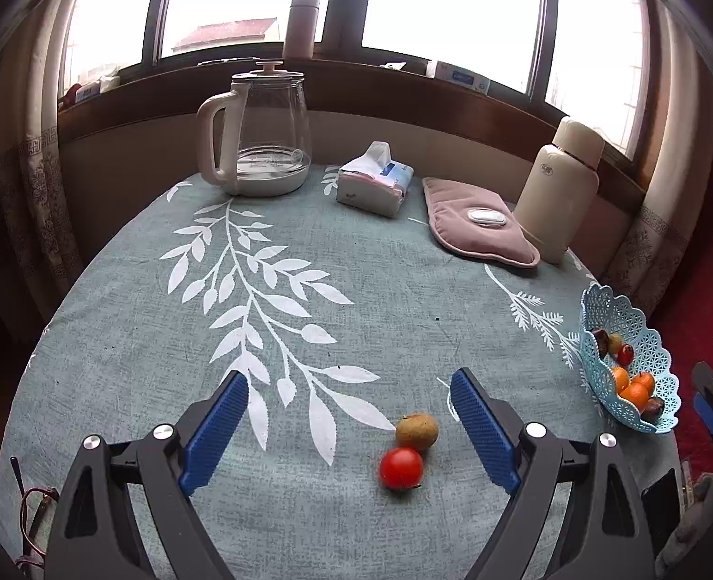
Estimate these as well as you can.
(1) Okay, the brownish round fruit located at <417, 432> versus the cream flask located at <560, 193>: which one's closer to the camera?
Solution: The brownish round fruit is the nearer one.
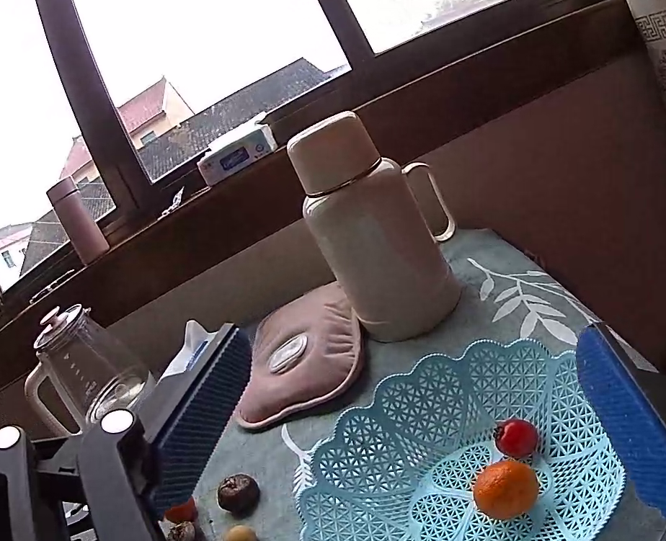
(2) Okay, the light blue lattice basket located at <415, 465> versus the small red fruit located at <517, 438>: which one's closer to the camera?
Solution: The small red fruit is the nearer one.
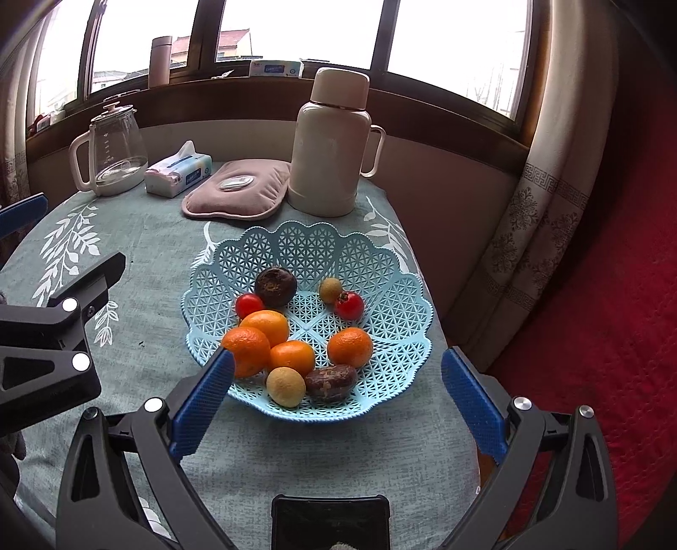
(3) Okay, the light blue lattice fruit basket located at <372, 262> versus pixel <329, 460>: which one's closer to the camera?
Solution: Pixel <329, 460> is the nearer one.
